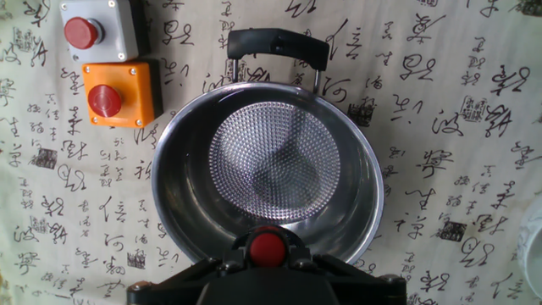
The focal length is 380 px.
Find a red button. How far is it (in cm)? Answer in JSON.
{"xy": [104, 97], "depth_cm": 45.4}
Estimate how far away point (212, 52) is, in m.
0.502
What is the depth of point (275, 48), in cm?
38.2
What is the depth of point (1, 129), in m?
0.584
